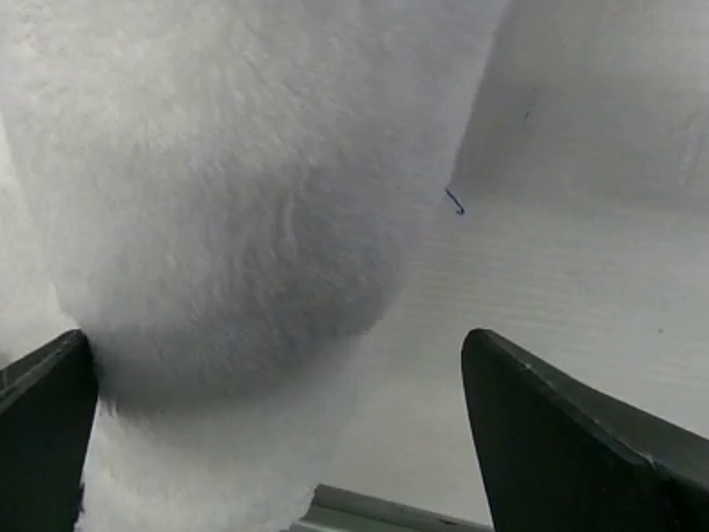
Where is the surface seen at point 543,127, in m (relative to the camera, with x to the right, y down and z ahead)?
(0.047, -0.035, 0.182)

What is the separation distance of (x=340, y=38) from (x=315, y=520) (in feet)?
0.754

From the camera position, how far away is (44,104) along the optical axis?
0.115m

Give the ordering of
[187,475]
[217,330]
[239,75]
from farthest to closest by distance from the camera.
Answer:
[187,475], [217,330], [239,75]

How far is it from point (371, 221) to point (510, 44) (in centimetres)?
7.8

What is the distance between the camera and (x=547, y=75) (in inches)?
6.91

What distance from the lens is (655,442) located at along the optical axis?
0.090 m

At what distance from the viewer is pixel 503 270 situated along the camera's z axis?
20.7 centimetres

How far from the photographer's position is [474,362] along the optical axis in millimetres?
144

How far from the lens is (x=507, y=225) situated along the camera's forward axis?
199 mm

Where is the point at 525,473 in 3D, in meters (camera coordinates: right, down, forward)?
(0.026, 0.032, 0.114)

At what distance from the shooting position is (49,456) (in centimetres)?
11.2

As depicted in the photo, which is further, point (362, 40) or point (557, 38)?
point (557, 38)

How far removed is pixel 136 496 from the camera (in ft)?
0.548

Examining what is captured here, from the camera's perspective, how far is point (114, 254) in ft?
0.410

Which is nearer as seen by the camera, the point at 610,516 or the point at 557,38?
the point at 610,516

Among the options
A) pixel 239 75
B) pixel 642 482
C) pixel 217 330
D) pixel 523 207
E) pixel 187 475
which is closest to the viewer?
pixel 642 482

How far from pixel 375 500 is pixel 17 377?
193 millimetres

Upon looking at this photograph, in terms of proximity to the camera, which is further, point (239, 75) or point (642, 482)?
point (239, 75)

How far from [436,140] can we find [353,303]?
3.2cm

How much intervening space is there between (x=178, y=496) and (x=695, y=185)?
0.145 meters

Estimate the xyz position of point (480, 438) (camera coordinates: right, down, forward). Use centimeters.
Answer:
(2.4, 3.4, 14.1)
